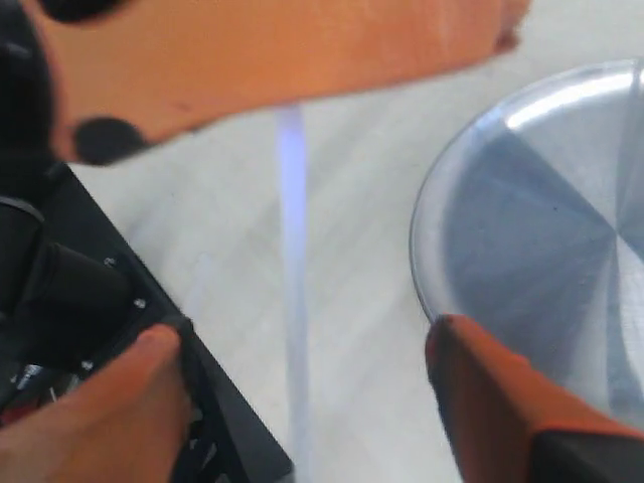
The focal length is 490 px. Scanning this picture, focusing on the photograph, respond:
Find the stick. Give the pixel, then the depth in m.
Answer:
[293,252], 0.429 m

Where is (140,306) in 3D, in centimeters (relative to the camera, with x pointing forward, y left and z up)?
(45.2, 16.3, -7.8)

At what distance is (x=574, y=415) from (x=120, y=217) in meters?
0.557

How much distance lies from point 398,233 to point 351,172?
0.265 ft

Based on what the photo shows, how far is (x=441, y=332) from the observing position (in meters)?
0.114

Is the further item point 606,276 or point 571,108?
point 571,108

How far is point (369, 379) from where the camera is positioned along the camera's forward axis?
1.142ft

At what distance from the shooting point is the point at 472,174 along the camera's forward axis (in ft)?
1.235

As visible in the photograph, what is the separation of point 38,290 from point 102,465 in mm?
364

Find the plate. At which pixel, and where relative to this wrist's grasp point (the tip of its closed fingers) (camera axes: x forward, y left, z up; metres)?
(543,201), offset (0.228, -0.156, 0.045)

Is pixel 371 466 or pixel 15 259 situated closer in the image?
pixel 371 466

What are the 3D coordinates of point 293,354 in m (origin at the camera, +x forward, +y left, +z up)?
(0.384, 0.021, -0.104)

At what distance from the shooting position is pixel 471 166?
14.87 inches

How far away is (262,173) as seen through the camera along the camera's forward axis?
1.613ft

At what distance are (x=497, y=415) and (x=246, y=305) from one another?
35.6 centimetres

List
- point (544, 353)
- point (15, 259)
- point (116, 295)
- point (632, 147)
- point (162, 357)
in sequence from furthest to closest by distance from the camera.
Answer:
point (116, 295), point (15, 259), point (632, 147), point (544, 353), point (162, 357)

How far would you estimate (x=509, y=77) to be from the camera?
0.410m

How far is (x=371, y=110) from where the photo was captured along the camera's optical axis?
1.522 feet

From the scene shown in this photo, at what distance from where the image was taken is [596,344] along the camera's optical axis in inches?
11.62
